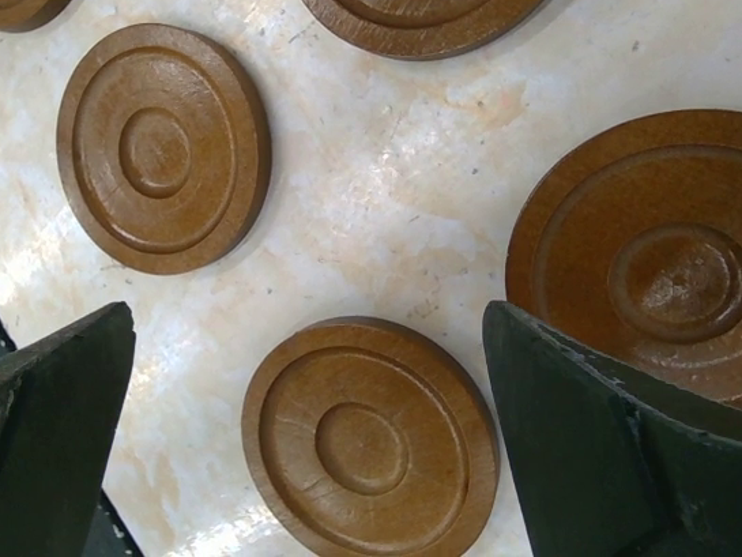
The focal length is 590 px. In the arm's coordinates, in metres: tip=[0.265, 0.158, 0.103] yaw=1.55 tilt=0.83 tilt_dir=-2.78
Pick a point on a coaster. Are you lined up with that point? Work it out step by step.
Coaster: pixel (164, 135)
Going straight down, the gripper lands at: (397, 262)
Error right in the image ≈ -0.105 m
Error up in the image ≈ 0.051 m
Image right, in the arm's axes = (cos(yaw), sin(yaw)) = (cos(1.55), sin(1.55)) = (0.021, 1.000)
Image up, in the arm's axes = (-sin(yaw), cos(yaw)) = (-1.000, 0.021)
Move = error right × image right + error up × image up = -0.105 × (0.021, 1.000) + 0.051 × (-1.000, 0.021) = (-0.053, -0.104) m
Goal = tip + move = (0.265, 0.158) + (-0.053, -0.104) = (0.212, 0.054) m
Distance to move = √((-0.053)² + (-0.104)²) = 0.117 m
Lined up (within 0.02 m)? 0.117 ≥ 0.02, so no
